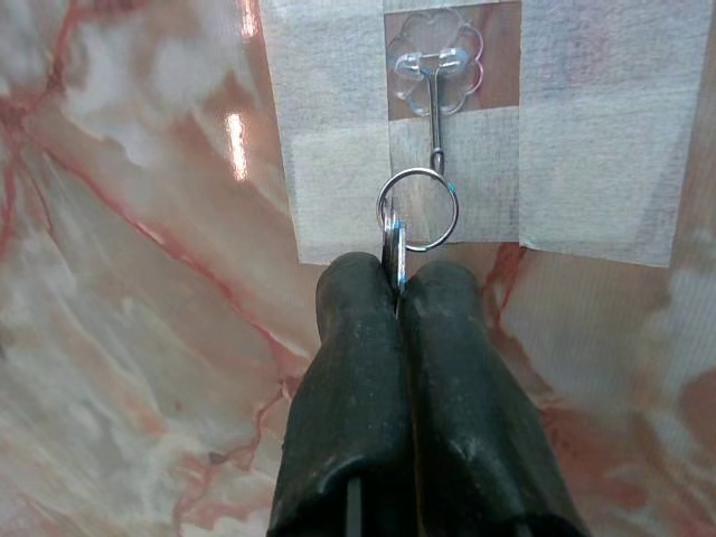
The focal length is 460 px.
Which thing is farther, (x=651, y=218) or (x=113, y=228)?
(x=113, y=228)

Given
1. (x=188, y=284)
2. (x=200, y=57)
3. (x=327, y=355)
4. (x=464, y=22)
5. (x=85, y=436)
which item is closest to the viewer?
(x=327, y=355)

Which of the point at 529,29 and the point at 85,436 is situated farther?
the point at 85,436

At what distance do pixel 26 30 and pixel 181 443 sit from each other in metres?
0.176

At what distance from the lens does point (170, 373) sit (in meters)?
0.193

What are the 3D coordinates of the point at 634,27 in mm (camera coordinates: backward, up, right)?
(-84, 45, 51)

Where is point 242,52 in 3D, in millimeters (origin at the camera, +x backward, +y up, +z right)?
(-116, 56, -31)

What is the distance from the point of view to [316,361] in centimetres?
7.3

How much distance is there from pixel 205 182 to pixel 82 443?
0.213 meters

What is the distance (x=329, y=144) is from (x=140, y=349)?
0.437 feet

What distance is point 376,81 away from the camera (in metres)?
0.107

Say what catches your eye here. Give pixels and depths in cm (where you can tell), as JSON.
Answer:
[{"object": "key ring", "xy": [416, 208]}, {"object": "hook", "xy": [435, 84], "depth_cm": 10.2}]

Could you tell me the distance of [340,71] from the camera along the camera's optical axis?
109 millimetres

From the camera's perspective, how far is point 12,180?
17.8cm

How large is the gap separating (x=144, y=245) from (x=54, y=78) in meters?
0.060

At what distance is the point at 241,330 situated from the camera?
16.3 cm

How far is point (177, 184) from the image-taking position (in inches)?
5.69

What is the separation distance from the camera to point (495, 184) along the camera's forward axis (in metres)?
0.106
